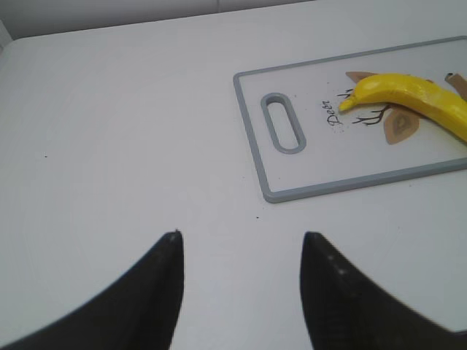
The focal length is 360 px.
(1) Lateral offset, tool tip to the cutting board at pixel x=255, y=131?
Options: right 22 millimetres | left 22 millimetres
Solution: right 22 millimetres
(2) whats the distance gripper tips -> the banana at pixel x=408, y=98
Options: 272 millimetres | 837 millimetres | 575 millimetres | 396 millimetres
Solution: 396 millimetres
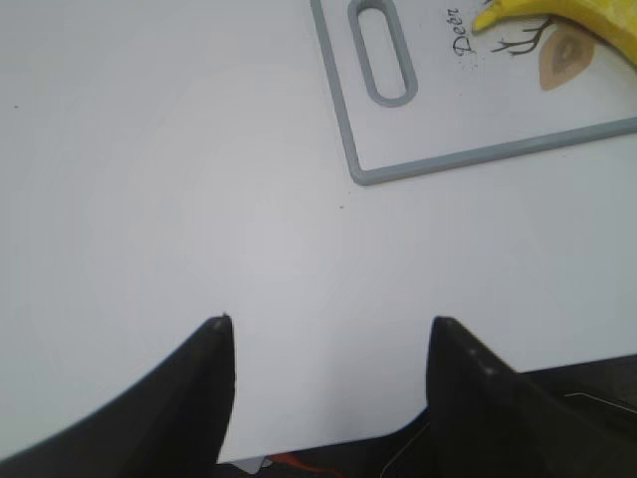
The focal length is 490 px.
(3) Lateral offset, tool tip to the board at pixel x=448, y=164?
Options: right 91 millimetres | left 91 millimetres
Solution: right 91 millimetres
